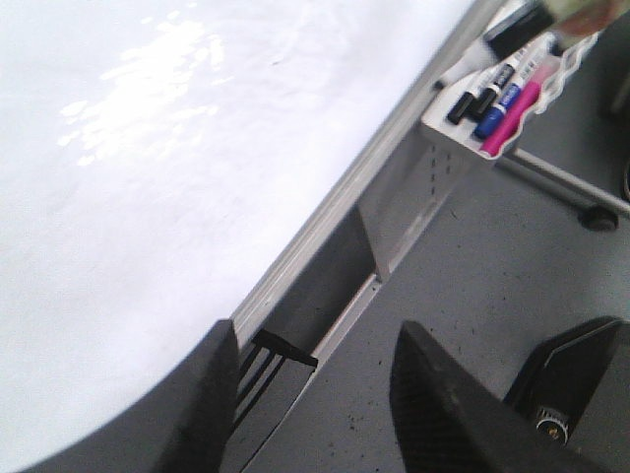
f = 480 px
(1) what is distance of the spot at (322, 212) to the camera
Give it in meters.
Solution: Roughly 0.310 m
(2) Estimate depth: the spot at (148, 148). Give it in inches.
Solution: Roughly 9.9 in
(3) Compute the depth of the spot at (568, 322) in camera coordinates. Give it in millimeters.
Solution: Roughly 1036 mm
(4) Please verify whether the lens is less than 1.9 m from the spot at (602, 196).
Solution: Yes
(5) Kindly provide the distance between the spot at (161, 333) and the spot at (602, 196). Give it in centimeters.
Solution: Roughly 103.7 cm
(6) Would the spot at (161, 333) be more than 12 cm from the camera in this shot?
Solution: Yes
